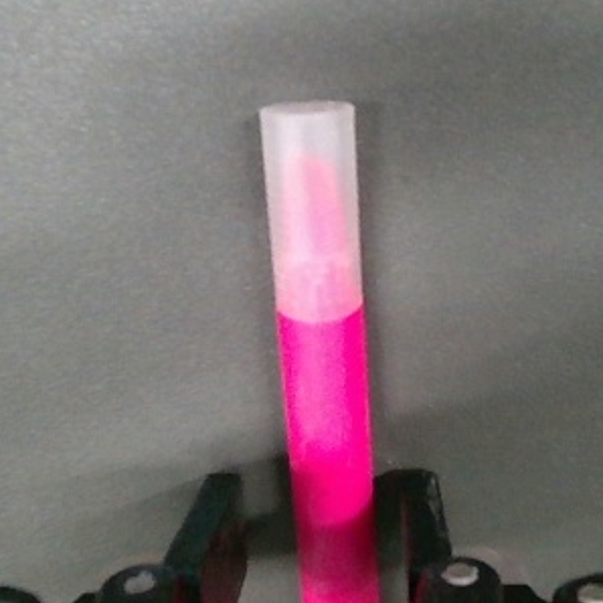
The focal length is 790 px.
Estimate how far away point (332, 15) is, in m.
0.134
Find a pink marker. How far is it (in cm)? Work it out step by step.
Position in the image: (326, 450)
Edge pixels: (284, 420), (371, 415)
Apparent span = sqrt((371 - 284)^2 + (420 - 415)^2) = 87 px
Physical span: about 1.6 cm
Distance = focal length * physical span / apparent span = 790 * 1.6 / 87 = 14.5 cm
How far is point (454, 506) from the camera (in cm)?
16.5
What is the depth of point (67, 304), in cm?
14.8
